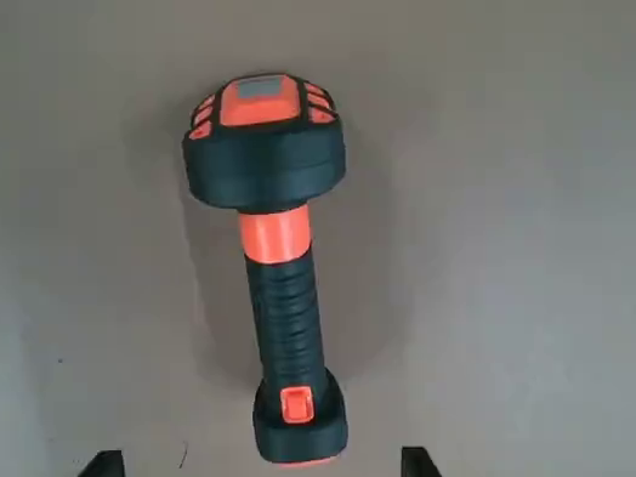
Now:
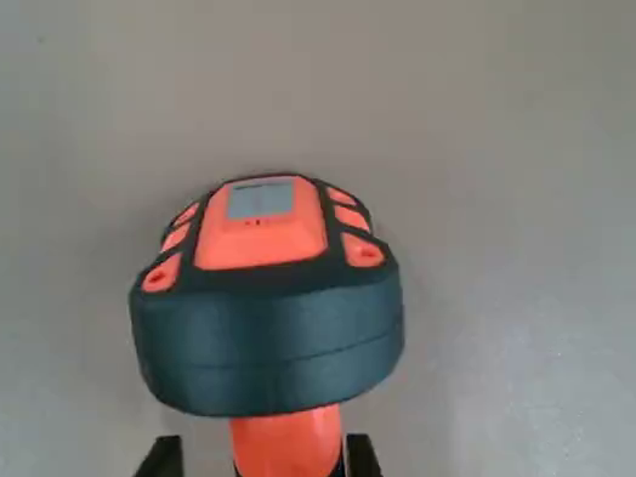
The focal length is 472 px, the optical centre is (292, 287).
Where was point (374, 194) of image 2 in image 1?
[339, 85]
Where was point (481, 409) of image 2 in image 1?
[413, 244]
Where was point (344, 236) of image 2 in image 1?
[310, 108]
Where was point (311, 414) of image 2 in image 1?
[290, 212]
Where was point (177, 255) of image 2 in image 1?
[208, 122]
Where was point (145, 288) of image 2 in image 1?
[191, 137]
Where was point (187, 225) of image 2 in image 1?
[210, 107]
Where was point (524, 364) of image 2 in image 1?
[444, 212]
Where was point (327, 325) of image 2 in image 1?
[298, 152]
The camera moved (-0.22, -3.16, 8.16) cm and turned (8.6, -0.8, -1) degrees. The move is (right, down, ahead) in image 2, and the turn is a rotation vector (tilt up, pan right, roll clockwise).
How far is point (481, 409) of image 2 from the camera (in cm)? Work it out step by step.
Same point in image 1: (413, 244)
Lens distortion: small
Corrected for the turn = (413, 244) rotated by (-8.6, 0.8, 1) degrees = (420, 317)
Parallax in y = 317 - 409 = -92 px
Pixels from centre = 317 - 287 = 30 px
Depth = (focal length · move down - pixels from centre · move ahead) / parallax = (472 · (-3.16) - 30 · 8.16) / (-92) = (-1491.52 - 244.8) / (-92) = -1736.32 / (-92) = 18.9 cm
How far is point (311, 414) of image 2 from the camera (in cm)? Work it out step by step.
Same point in image 1: (290, 212)
Lens distortion: small
Corrected for the turn = (290, 212) rotated by (-8.6, 0.8, 1) degrees = (297, 283)
Parallax in y = 283 - 414 = -131 px
Pixels from centre = 283 - 287 = -4 px
Depth = (focal length · move down - pixels from centre · move ahead) / parallax = (472 · (-3.16) - (-4) · 8.16) / (-131) = (-1491.52 - (-32.64)) / (-131) = -1458.88 / (-131) = 11.1 cm
